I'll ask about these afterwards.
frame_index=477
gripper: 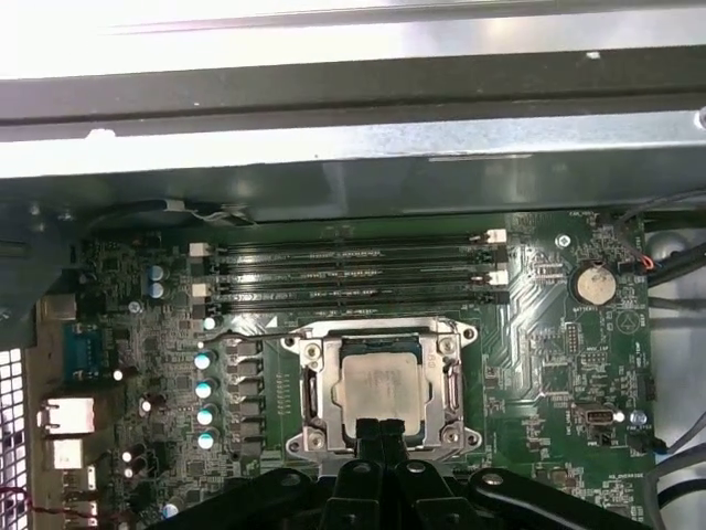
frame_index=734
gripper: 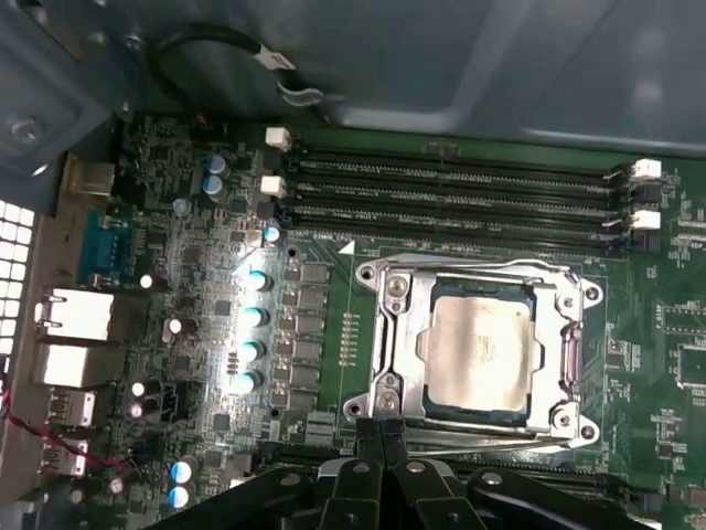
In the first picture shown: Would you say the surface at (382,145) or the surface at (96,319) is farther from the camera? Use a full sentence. Of the surface at (382,145) and the surface at (96,319), the one sitting further away is the surface at (96,319).
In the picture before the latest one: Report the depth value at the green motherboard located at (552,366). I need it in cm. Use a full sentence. The depth at the green motherboard located at (552,366) is 22.9 cm.
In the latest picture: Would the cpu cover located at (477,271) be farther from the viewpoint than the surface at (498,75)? yes
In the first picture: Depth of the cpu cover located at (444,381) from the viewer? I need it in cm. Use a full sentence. The estimated depth of the cpu cover located at (444,381) from the camera is 22.3 cm.
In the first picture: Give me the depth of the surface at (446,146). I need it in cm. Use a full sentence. Along the camera's viewing axis, the surface at (446,146) is 8.3 cm out.
